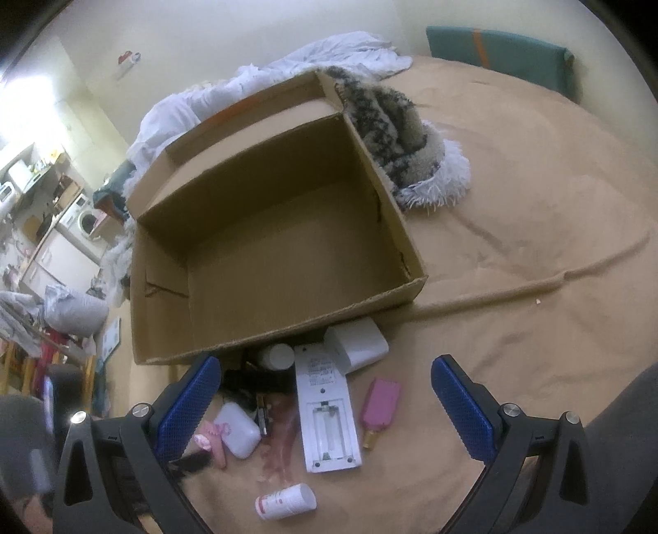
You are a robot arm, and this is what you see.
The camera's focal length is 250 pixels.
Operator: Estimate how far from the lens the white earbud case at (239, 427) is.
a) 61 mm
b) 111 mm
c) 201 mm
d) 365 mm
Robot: c
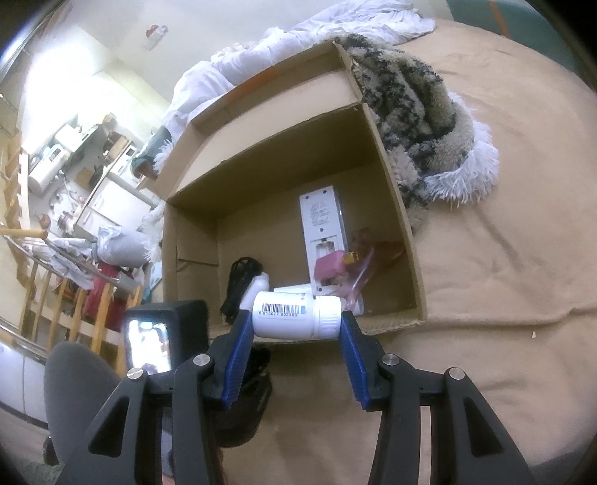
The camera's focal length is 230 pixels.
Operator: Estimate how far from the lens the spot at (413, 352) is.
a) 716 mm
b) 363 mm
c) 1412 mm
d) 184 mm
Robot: d
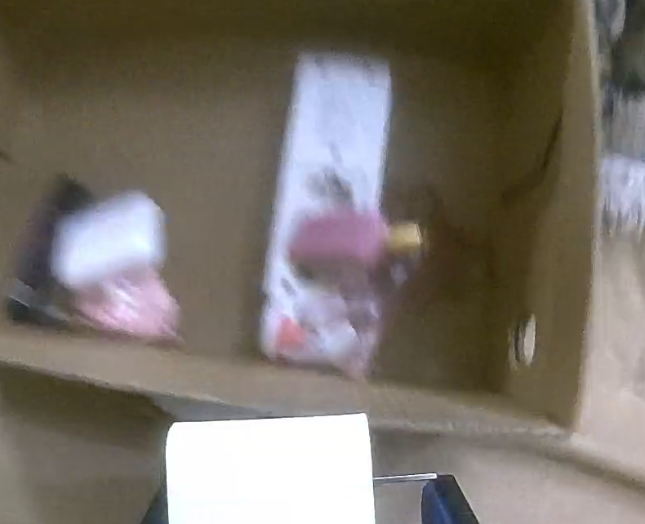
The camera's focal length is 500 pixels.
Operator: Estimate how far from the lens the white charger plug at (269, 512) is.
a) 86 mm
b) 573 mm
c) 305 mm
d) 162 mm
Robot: a
